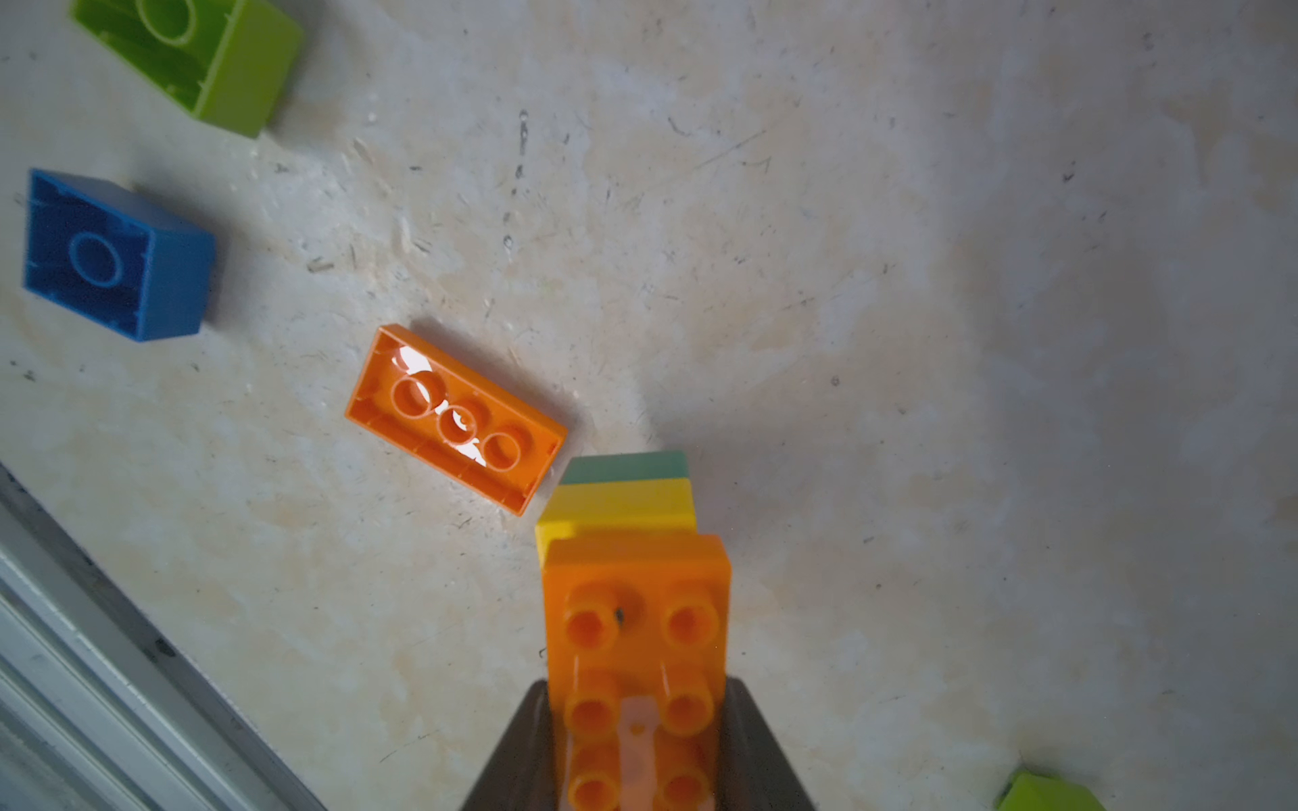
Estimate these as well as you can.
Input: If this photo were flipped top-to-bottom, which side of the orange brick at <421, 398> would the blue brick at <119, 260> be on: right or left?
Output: left
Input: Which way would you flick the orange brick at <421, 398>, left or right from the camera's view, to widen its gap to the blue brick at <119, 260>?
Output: right
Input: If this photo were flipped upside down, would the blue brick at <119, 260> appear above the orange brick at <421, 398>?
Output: no
